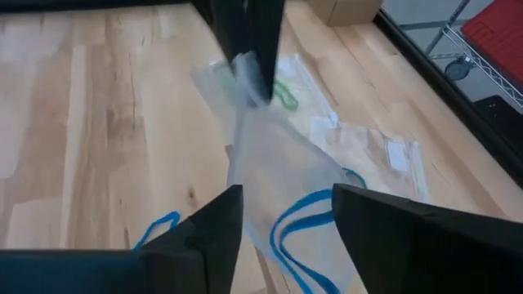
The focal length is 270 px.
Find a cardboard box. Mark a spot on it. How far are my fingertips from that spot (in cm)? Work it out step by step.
Where the fingertips would meet: at (288, 193), depth: about 10.9 cm
Cardboard box: at (341, 15), depth: about 49.3 cm
Forward = object depth - fingertip depth = 49.3 - 10.9 = 38.4 cm
Right of the fingertips: about 13.7 cm
Down from the fingertips: about -26.8 cm
Straight-line distance = sqrt(forward^2 + right^2 + down^2) = sqrt(38.4^2 + 13.7^2 + (-26.8)^2) = 48.8 cm
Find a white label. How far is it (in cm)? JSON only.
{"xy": [398, 162], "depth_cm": 34.4}
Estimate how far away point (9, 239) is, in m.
0.245
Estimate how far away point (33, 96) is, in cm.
33.7
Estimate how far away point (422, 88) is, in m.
0.436
